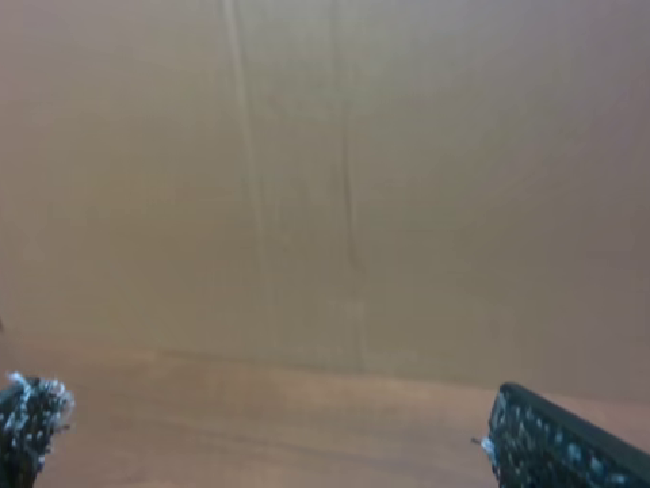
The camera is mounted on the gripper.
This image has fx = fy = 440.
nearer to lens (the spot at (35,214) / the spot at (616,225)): The spot at (616,225).
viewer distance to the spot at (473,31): 49 cm.
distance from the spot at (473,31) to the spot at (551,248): 26 cm.
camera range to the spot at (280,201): 62 cm.
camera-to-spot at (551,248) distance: 54 cm.
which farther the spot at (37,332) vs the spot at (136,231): The spot at (37,332).
